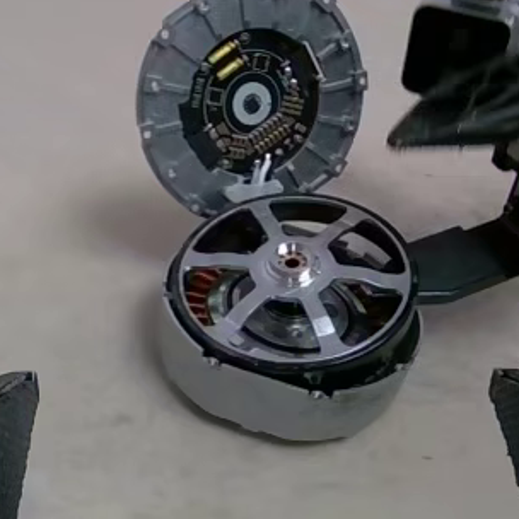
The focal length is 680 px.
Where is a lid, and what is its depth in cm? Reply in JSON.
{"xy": [251, 86], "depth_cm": 25.0}
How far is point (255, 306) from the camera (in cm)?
22.2
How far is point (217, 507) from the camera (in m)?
0.216
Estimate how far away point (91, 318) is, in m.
0.265
